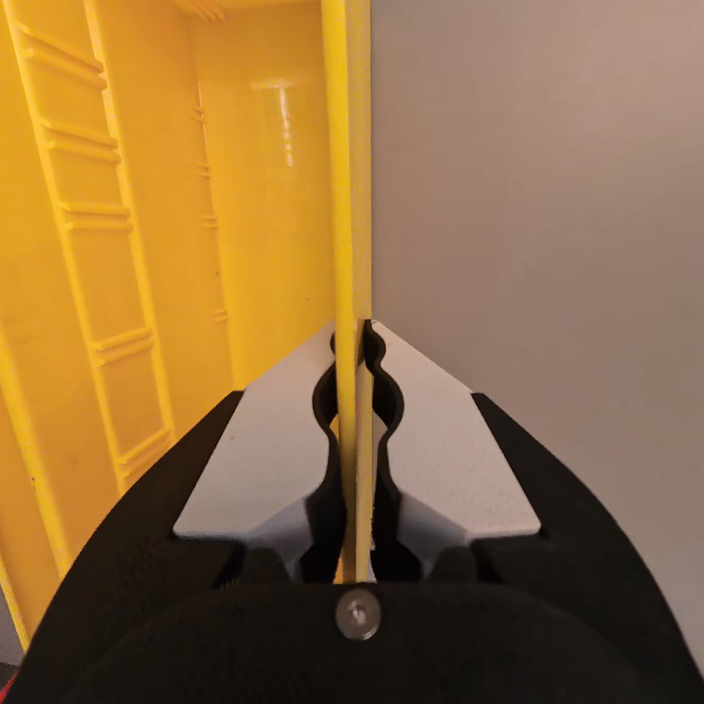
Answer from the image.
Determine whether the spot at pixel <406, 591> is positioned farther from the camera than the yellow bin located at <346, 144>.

no

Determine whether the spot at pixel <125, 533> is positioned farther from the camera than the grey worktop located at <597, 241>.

no

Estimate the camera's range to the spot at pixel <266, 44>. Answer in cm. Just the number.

15.8

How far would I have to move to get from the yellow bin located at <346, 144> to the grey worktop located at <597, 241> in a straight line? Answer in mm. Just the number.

132

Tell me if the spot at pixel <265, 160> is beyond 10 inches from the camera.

no

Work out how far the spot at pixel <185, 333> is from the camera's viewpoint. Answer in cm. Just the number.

18.1

